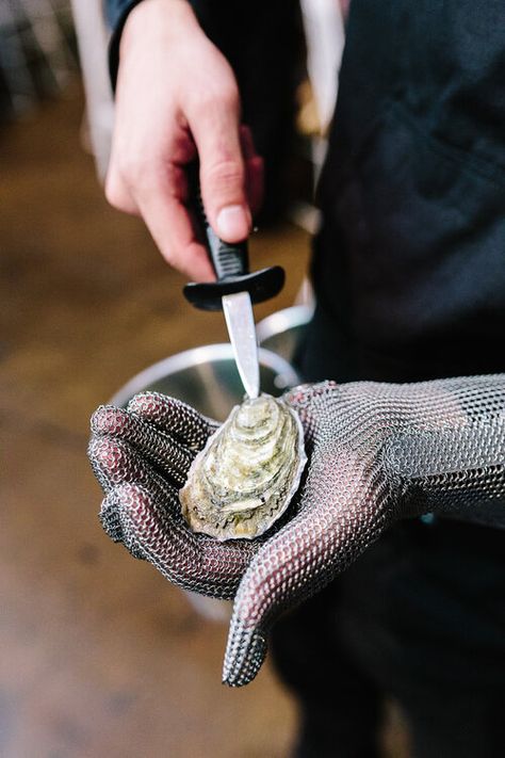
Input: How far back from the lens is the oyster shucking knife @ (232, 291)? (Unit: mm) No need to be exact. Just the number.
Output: 638
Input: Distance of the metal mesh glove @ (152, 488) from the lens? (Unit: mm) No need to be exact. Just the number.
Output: 542
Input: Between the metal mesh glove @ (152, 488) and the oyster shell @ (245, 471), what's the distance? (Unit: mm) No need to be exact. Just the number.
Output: 78
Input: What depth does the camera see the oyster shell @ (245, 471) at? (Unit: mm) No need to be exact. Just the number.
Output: 603
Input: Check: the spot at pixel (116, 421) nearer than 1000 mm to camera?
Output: Yes
